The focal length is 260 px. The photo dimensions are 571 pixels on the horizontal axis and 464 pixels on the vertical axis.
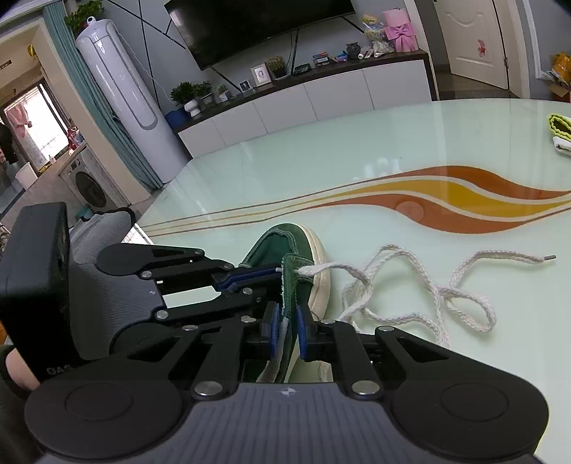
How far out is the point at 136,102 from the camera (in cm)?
197.2

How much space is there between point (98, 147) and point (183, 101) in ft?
3.19

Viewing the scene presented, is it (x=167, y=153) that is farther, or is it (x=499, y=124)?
(x=167, y=153)

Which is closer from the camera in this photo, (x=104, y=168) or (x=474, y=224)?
(x=474, y=224)

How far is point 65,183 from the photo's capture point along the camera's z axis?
8.667ft

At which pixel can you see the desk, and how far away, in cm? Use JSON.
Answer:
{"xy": [357, 160], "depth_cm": 55.2}

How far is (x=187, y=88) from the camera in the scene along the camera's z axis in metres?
2.09

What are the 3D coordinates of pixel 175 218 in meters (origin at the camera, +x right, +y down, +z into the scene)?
(-0.287, -0.037, 0.669)

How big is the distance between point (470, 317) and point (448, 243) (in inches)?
4.81

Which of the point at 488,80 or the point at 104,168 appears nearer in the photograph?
the point at 488,80

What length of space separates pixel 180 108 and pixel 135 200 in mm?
1083

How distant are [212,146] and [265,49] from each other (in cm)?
94.4

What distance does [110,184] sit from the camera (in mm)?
2478

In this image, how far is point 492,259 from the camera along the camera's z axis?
25.7 cm

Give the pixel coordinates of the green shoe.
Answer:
(285,246)

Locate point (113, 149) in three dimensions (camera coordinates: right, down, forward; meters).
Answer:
(-1.627, -0.808, 2.114)

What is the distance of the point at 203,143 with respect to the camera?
2.19 meters

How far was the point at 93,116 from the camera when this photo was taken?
187.6 cm

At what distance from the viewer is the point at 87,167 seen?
93.07 inches
